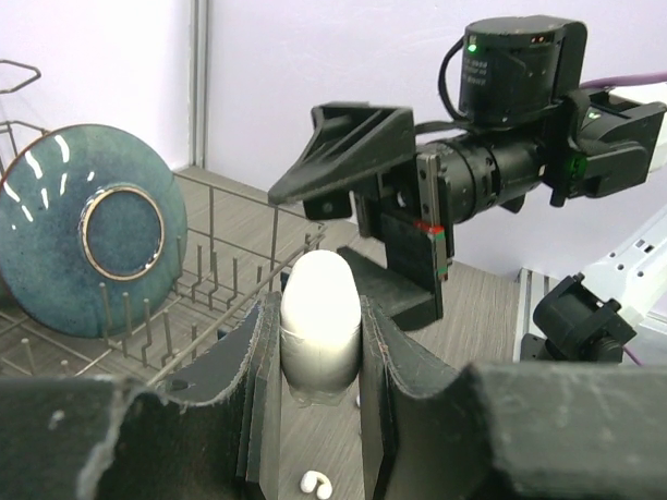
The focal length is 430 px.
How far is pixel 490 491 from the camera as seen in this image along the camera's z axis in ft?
0.113

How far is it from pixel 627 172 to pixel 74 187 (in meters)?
0.437

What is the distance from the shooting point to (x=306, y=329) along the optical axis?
0.117 metres

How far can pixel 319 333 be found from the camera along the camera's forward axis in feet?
0.385

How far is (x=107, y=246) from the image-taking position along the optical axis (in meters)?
0.400

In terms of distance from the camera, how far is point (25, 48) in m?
0.573

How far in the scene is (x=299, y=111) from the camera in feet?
2.725

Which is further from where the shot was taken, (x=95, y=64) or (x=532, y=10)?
(x=95, y=64)

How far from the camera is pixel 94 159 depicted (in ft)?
1.286

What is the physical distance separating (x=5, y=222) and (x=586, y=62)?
0.736 m

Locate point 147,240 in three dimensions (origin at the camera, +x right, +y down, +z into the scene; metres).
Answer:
(-0.192, -0.010, 0.440)

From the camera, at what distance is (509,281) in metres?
0.747

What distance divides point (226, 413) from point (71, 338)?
471mm

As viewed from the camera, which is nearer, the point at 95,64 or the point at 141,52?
the point at 95,64

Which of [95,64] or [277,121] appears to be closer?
[95,64]

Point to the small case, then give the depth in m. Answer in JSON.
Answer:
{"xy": [320, 317], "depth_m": 0.118}

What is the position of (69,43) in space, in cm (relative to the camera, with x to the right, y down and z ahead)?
(-38.9, -30.5, 62.3)

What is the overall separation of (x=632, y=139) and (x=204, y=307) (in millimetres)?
472
